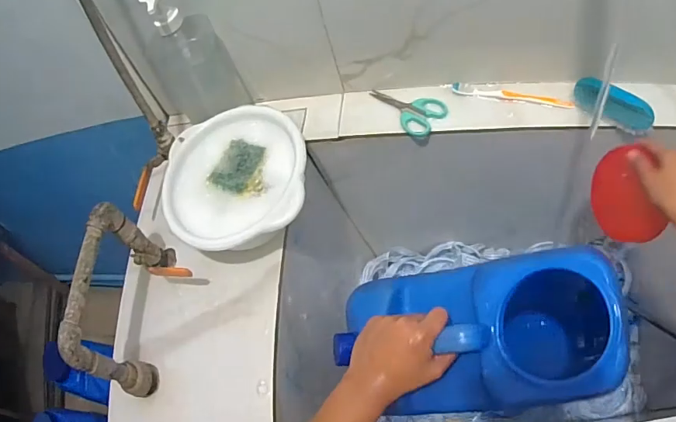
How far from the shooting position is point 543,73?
616mm

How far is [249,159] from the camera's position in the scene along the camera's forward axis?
2.054 feet

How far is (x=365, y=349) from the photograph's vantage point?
453mm

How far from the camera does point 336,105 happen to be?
2.339 feet

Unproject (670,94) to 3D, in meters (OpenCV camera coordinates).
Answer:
(0.485, -0.183, 0.574)

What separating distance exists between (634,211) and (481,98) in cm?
27.5

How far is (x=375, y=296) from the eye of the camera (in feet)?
1.786

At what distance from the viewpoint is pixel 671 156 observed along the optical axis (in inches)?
16.39

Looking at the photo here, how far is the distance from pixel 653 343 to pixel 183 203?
0.845 m

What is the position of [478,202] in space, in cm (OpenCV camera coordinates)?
(27.2, -1.7, 90.3)

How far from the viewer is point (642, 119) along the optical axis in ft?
1.800

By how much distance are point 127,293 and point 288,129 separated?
0.331 metres

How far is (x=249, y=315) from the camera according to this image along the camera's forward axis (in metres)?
0.591

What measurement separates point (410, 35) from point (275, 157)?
23.8 centimetres

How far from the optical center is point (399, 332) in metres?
0.439

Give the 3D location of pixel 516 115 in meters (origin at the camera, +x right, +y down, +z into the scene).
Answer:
(0.244, -0.134, 0.621)
